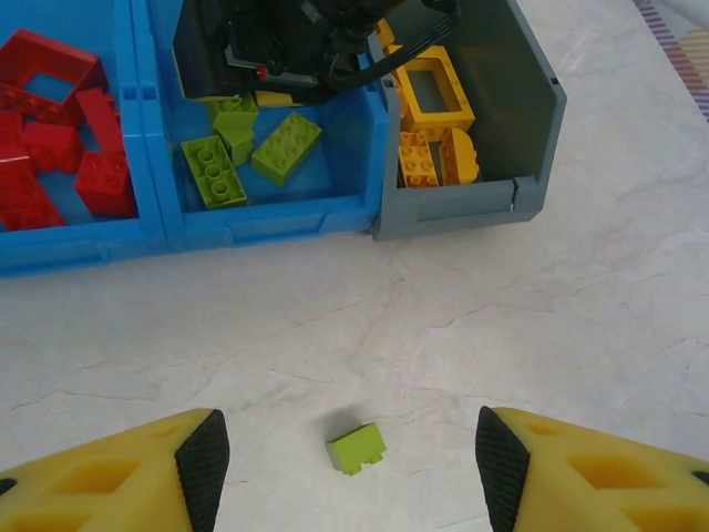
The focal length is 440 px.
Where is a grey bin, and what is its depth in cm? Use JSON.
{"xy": [533, 111], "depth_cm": 35.7}
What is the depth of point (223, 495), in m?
0.281
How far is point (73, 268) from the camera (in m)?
0.295
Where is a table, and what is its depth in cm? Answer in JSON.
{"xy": [576, 310], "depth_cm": 39.8}
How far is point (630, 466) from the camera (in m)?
0.066
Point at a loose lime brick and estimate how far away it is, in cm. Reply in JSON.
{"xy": [356, 448], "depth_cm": 28.1}
